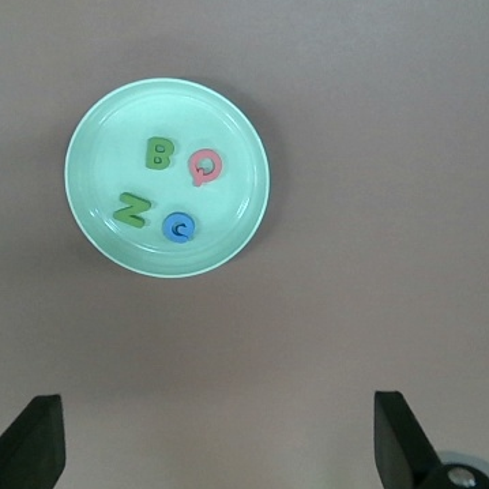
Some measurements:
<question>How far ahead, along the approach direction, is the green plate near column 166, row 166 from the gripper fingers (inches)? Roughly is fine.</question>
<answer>15 inches</answer>
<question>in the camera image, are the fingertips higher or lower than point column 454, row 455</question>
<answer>higher</answer>
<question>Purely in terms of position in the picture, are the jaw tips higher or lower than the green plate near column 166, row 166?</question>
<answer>lower</answer>
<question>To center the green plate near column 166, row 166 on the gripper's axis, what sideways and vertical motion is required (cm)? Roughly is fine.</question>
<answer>left: 7 centimeters; up: 6 centimeters</answer>
